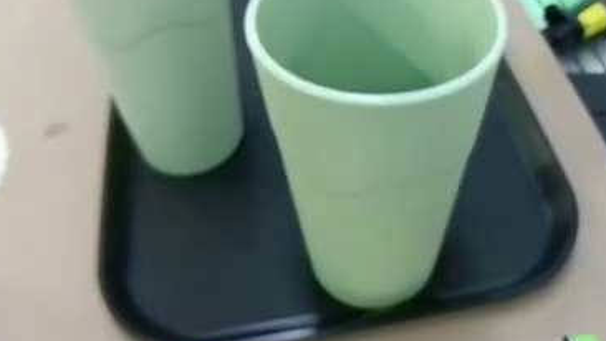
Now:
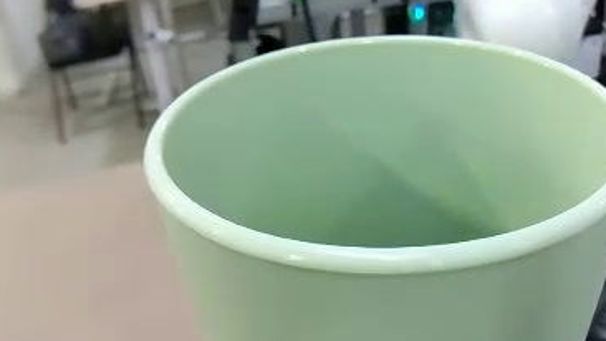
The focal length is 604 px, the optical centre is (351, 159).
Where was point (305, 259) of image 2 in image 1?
moved
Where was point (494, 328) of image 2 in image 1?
on the gripper
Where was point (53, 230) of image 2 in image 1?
out of view
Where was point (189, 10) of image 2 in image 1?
out of view
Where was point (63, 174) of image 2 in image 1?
out of view
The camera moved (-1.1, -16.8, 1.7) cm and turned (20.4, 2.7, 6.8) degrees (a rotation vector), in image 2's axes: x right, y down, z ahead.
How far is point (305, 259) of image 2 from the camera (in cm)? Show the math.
Same point in image 1: it moved, so can't triangulate
Depth by eye ≈ 6.6 cm
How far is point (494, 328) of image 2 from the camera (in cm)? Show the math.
Same point in image 1: it moves with the camera, so can't triangulate
Depth by eye ≈ 7.1 cm
